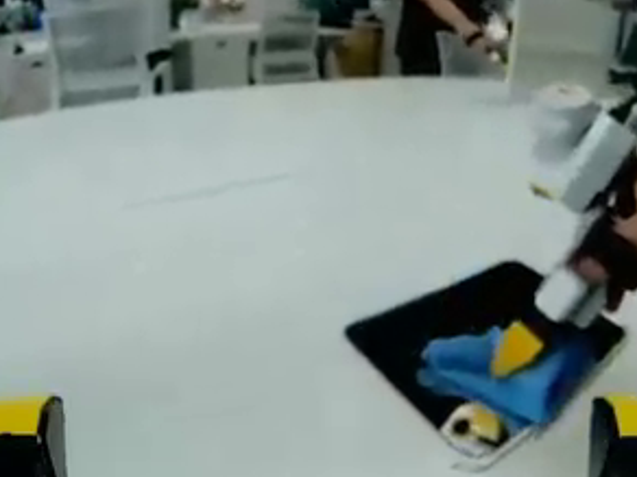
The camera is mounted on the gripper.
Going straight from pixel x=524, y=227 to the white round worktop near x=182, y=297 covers 41.9 cm.
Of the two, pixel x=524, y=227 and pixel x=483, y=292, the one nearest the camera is pixel x=483, y=292.
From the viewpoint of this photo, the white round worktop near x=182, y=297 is 40.7 cm away.
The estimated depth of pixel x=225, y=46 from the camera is 285.7 cm.
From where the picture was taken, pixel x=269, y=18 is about 297.2 cm away.
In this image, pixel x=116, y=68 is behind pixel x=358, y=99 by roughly 65.2 cm.
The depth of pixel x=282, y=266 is 45.9 cm.
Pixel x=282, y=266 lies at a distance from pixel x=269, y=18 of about 297.5 cm.
